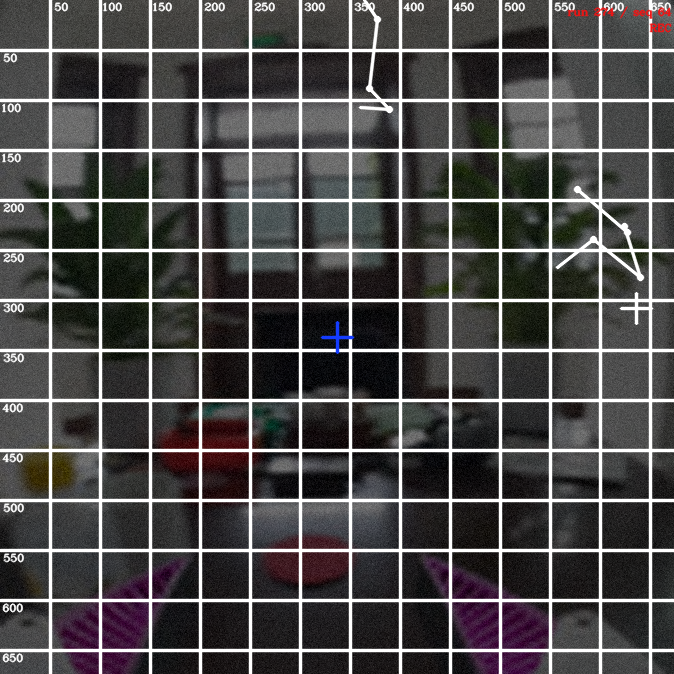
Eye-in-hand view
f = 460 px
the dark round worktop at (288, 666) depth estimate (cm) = 25.7
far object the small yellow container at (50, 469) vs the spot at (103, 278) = spot at (103, 278)
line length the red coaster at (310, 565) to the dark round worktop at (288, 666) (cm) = 13.1
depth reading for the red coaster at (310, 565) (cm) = 38.8
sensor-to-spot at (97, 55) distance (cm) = 298.7
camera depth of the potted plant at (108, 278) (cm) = 60.2
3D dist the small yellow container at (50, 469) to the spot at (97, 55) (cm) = 414.2
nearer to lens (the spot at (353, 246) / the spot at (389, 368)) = spot at (389, 368)
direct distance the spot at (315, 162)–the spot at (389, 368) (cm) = 304.3
